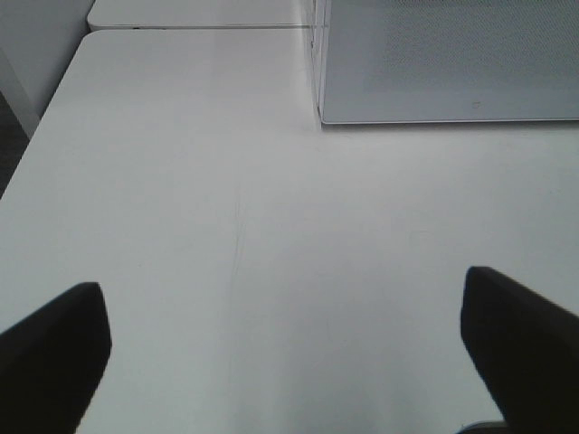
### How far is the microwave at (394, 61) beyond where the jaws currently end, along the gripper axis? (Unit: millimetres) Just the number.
405

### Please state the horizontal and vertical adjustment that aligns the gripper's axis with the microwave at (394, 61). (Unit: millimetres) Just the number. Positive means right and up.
+122, +38

